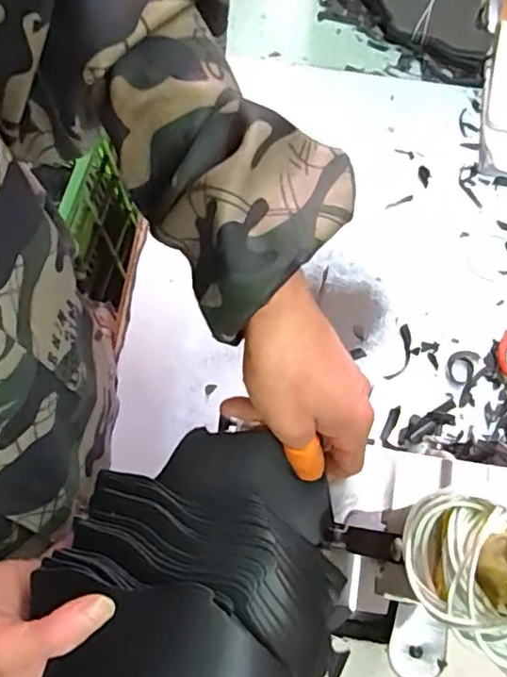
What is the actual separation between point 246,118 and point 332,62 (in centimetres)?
45.3

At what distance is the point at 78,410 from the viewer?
365 mm

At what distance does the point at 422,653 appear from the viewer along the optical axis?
0.33 meters

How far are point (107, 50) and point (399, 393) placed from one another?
370 mm

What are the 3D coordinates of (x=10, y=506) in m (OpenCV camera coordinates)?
(-0.142, 0.100, 0.342)

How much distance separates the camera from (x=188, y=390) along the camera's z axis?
540mm

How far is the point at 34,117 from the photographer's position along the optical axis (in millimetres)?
368

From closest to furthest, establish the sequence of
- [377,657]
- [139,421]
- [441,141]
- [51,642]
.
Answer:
[51,642]
[377,657]
[139,421]
[441,141]

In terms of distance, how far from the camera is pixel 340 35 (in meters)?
0.69

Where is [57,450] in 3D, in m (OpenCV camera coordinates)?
(-0.115, 0.068, 0.349)

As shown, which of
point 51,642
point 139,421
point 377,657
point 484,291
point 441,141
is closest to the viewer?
point 51,642

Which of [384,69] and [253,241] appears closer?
[253,241]

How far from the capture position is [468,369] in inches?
21.55

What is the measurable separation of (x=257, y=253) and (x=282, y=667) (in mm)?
215

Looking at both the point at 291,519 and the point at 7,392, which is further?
the point at 291,519

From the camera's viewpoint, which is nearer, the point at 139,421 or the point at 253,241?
the point at 253,241

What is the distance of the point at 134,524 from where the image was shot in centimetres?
32.8

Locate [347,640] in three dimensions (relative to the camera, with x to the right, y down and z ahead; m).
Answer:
(0.057, 0.183, 0.337)

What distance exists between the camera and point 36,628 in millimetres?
283

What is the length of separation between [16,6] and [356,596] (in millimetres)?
347

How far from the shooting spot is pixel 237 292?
0.934 ft

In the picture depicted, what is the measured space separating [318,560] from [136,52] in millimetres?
289

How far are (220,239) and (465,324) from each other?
36.2 cm
